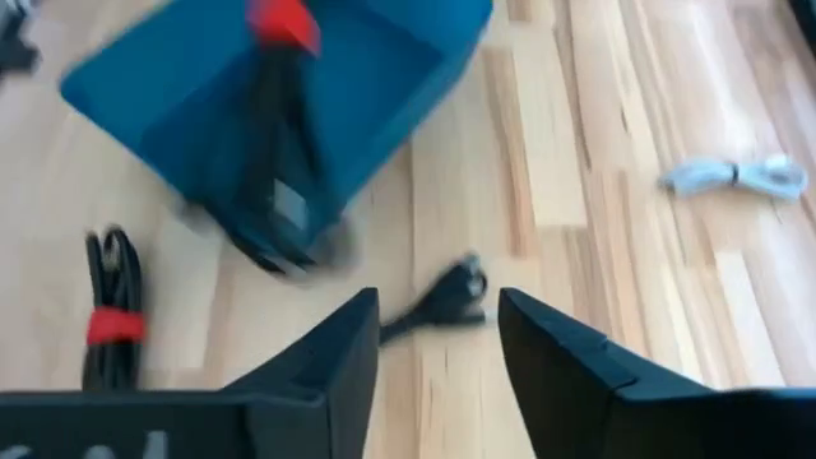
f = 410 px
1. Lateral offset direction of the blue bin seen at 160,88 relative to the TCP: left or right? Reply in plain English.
Confirmed: left.
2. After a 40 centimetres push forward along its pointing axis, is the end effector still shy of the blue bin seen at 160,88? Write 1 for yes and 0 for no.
0
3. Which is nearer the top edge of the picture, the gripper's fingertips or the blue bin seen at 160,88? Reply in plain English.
The blue bin seen at 160,88 is closer to the top edge than the gripper's fingertips.
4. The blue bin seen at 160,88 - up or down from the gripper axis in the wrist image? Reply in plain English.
It has to go up to point at the blue bin seen at 160,88.
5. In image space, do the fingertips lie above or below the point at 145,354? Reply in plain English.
The fingertips appear above the point at 145,354 in the image.
